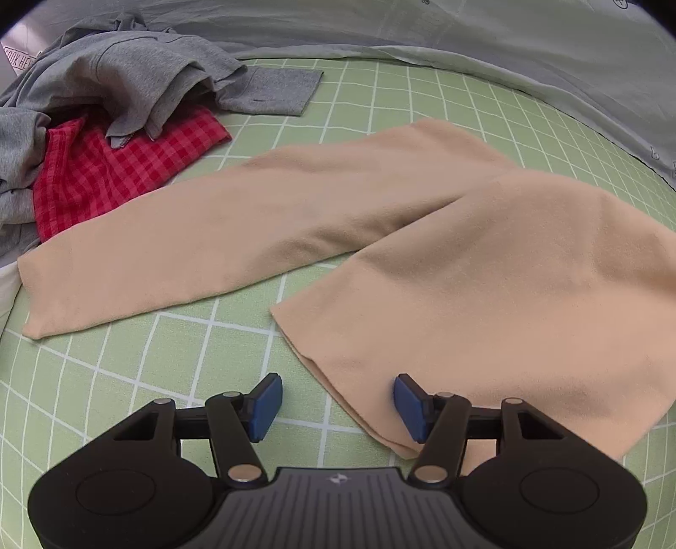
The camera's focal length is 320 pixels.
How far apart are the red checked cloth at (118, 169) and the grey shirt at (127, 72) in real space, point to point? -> 8.5 cm.
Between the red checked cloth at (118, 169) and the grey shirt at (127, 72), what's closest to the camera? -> The grey shirt.
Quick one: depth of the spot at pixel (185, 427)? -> 8.6 cm.
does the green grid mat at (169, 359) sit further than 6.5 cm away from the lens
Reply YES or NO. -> YES.
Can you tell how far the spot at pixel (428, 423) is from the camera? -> 9.6 cm.
